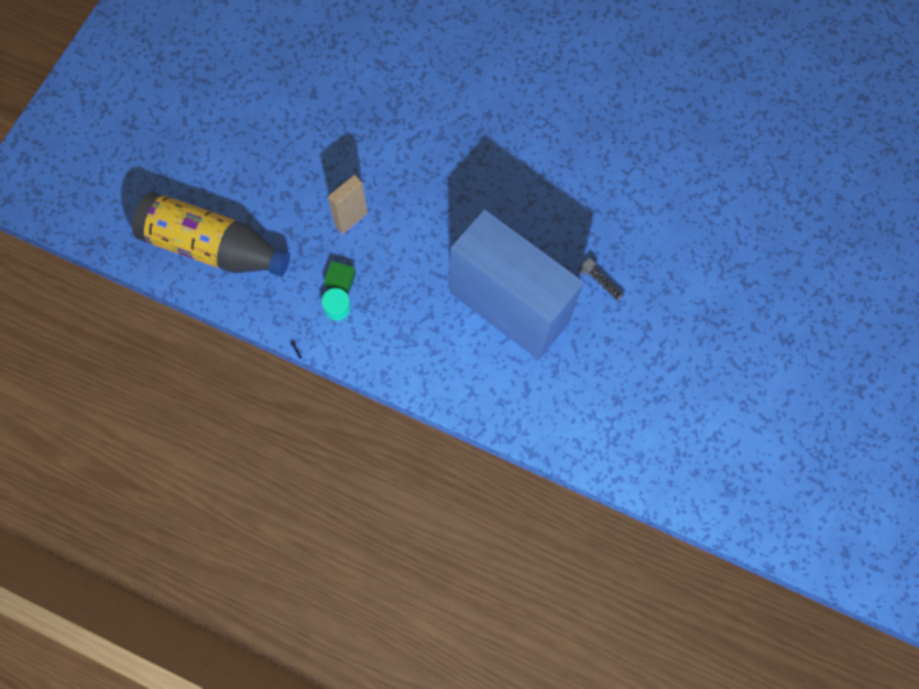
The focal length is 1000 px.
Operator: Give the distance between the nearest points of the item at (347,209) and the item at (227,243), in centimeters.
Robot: roughly 6.5 cm
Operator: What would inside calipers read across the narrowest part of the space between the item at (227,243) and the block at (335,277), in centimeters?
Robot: roughly 4.5 cm
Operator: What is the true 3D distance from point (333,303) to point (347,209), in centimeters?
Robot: roughly 10.8 cm
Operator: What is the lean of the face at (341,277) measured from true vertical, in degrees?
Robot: roughly 89 degrees
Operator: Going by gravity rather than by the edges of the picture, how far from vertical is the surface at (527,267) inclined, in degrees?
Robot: roughly 90 degrees
